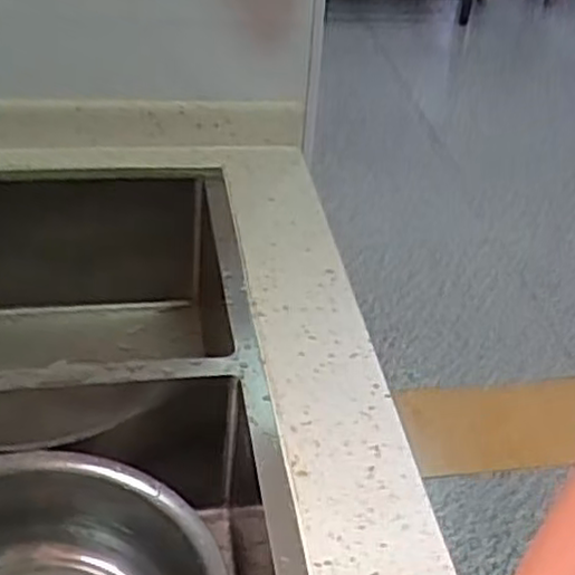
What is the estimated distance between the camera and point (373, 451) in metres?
0.667

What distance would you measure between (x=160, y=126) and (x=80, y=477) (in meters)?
0.483

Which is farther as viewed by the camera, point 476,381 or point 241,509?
point 476,381

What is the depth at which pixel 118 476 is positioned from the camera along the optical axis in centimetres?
75.6

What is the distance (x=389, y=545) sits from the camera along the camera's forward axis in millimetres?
588

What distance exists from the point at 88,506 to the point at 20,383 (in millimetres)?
146

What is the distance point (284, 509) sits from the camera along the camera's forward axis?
2.002 ft

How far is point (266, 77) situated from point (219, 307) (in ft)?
1.138

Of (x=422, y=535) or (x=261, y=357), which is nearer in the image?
(x=422, y=535)

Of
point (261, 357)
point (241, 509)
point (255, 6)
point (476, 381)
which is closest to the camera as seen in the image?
point (261, 357)

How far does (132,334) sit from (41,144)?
0.261 meters

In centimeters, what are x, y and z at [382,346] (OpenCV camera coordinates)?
(22.3, 14.5, 188.2)

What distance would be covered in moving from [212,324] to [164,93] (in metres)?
0.426

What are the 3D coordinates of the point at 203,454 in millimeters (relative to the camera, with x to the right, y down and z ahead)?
(-94, 190, 890)

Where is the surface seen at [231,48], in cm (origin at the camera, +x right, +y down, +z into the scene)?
(-7.1, -30.5, 113.1)

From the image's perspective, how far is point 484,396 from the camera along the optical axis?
1851 millimetres

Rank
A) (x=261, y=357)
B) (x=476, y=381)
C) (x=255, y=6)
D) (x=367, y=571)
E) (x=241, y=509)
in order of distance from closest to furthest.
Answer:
(x=367, y=571)
(x=261, y=357)
(x=241, y=509)
(x=255, y=6)
(x=476, y=381)

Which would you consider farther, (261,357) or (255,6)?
(255,6)

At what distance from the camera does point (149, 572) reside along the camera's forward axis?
28.64 inches

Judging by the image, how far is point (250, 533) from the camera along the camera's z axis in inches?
32.54

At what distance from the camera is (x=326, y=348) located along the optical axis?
2.529 ft

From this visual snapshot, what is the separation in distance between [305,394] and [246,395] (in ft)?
0.180

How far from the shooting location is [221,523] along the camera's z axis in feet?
2.716
